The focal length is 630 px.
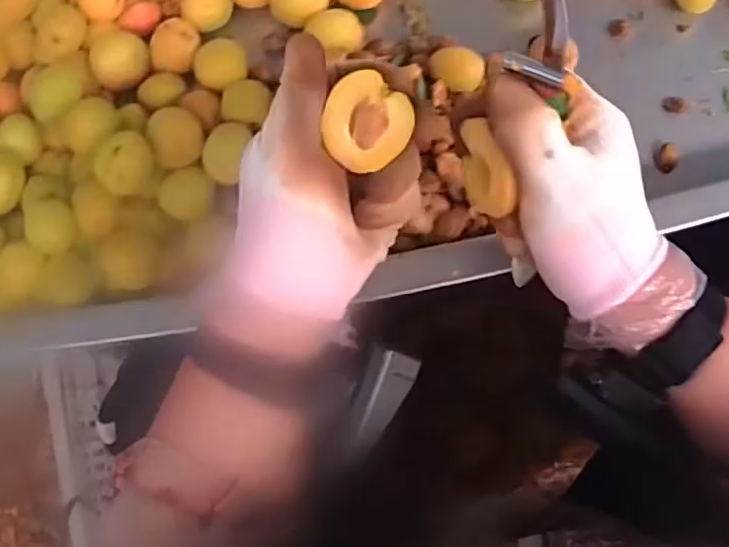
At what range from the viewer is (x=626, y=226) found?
0.268 metres

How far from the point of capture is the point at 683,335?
10.41 inches

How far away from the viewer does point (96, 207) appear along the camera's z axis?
40.2cm

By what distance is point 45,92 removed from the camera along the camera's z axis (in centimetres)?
42.7

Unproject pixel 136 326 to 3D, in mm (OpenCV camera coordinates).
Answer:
(-159, 41, 416)

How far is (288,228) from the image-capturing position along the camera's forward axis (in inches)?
11.00

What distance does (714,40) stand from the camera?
45.9 centimetres

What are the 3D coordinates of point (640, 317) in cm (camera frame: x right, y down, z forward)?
(12.6, 2.4, 26.8)

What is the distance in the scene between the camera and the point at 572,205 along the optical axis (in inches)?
10.16

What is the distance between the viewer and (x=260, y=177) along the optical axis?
0.277 m

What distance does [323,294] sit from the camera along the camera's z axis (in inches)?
11.81

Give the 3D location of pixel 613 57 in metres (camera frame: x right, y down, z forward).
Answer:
(0.205, -0.174, 0.461)
